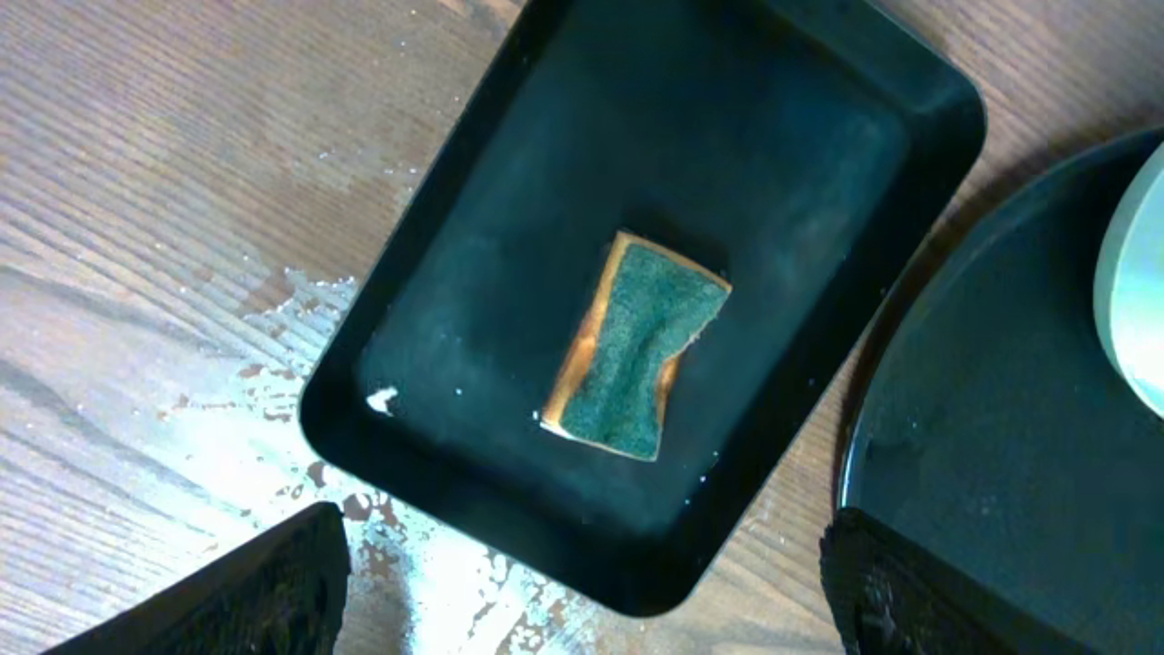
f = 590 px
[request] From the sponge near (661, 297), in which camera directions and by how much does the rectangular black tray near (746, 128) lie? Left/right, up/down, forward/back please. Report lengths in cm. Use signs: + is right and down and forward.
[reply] (4.3, -8.0, 2.2)
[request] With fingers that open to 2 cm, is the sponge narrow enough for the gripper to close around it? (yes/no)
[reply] No
